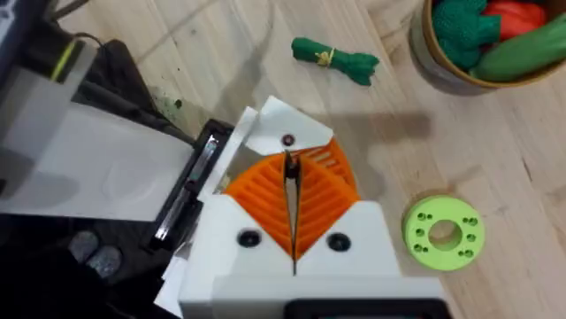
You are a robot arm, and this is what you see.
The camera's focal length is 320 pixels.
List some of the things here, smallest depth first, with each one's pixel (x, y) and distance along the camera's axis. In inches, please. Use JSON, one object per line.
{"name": "green toy cucumber", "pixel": [519, 56], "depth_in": 11.3}
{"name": "green toy broccoli", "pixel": [460, 28], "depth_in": 11.7}
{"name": "red toy pepper", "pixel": [517, 19], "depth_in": 12.0}
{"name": "green toy vegetable bundle", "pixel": [359, 67], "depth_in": 14.7}
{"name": "lime green plastic ring", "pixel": [466, 242], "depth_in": 14.9}

